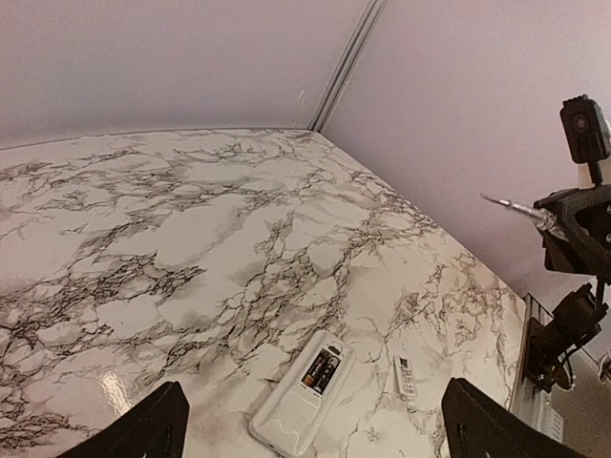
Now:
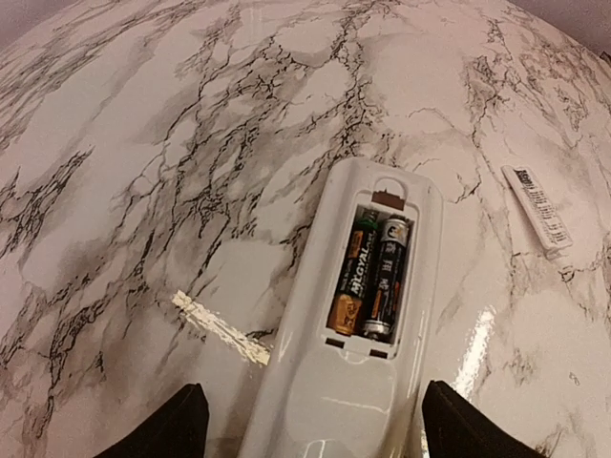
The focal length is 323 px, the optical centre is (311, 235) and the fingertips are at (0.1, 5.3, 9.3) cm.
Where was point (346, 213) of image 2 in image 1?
[316, 350]
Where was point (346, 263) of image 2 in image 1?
[312, 366]
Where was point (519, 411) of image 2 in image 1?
[368, 452]
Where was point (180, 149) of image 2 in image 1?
[252, 295]
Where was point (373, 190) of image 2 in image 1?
[330, 345]
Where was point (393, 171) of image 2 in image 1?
[340, 341]
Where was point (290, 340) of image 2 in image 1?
[283, 386]
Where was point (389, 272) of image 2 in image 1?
[326, 373]
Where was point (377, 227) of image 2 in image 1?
[327, 358]
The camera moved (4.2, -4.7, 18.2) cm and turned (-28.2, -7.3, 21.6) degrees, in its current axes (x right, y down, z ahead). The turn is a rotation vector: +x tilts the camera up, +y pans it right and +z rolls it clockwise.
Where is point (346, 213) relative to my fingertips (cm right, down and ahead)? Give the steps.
Match in image 1: (316, 350)
Lens distortion: too large to triangulate
Depth by eye: about 11.4 cm
Right of the camera = (x - centre x) * depth / focal length = (346 - 311) * 11.4 / 323 = 1.2 cm
Down from the camera = (y - centre y) * depth / focal length = (213 - 235) * 11.4 / 323 = -0.8 cm
Offset = (right, down, depth) - fingertips = (1.2, -0.8, 11.4) - (0.1, 5.3, 9.3) = (1.1, -6.1, 2.1) cm
Between the fingers? no
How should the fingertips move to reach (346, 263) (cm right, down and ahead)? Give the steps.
Match in image 1: (312, 366)
Lens distortion: too large to triangulate
Depth by eye: about 10.5 cm
Right of the camera = (x - centre x) * depth / focal length = (346 - 311) * 10.5 / 323 = 1.1 cm
Down from the camera = (y - centre y) * depth / focal length = (263 - 235) * 10.5 / 323 = 0.9 cm
Offset = (right, down, depth) - fingertips = (1.1, 0.9, 10.5) - (0.1, 5.3, 9.3) = (1.0, -4.4, 1.2) cm
Between the fingers? no
